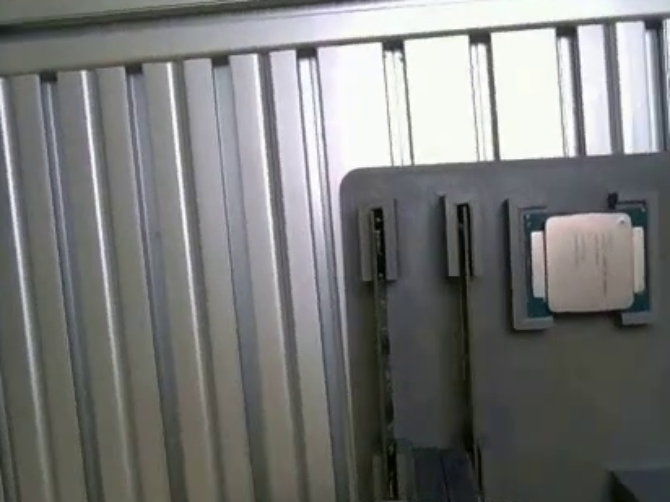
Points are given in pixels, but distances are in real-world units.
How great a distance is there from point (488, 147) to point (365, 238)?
0.076 metres

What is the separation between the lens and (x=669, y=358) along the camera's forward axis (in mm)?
276

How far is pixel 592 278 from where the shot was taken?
0.874 ft

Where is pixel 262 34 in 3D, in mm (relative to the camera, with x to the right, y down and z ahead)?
(-32, -98, 300)

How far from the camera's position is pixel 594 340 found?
0.279m

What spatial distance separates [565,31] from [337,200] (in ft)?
0.428

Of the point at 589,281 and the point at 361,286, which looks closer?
the point at 589,281

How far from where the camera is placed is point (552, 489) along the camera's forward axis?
28.1 centimetres

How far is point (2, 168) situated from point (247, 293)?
128mm

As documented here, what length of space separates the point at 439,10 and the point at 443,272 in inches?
4.69

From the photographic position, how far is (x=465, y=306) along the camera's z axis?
0.887 ft

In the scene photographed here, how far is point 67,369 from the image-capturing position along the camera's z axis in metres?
0.308

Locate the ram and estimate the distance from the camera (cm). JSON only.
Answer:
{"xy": [382, 358], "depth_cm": 28.5}

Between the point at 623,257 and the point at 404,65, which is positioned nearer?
the point at 623,257

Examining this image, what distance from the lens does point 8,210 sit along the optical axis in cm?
31.1

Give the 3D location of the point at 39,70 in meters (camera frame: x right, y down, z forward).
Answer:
(-0.136, -0.083, 0.310)

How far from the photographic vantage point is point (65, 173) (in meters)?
0.310

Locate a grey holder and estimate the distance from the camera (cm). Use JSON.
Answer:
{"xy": [568, 405], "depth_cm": 28.0}
